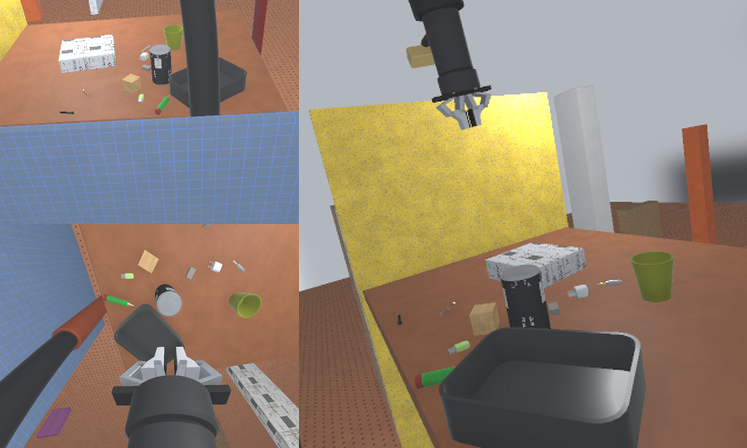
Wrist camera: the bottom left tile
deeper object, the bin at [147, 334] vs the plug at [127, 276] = bin
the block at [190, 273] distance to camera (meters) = 0.425
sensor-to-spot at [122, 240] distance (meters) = 0.403
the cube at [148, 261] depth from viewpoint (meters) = 0.388
